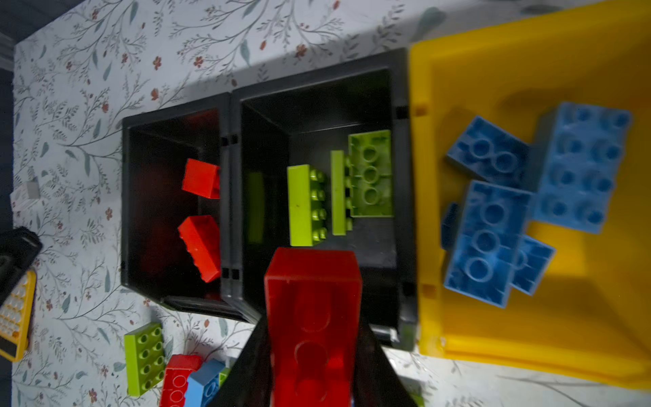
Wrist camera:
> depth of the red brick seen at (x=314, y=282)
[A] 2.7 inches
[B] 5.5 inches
A
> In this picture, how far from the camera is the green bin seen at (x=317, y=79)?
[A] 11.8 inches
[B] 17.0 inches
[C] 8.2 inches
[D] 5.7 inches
D
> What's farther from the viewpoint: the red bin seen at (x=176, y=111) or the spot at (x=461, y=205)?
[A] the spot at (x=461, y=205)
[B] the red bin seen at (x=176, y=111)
B
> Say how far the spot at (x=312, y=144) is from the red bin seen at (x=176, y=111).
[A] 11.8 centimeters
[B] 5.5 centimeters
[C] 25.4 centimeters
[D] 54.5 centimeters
A
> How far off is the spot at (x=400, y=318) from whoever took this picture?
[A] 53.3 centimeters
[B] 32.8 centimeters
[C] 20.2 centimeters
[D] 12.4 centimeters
D
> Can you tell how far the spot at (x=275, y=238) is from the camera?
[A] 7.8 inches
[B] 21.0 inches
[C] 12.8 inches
A
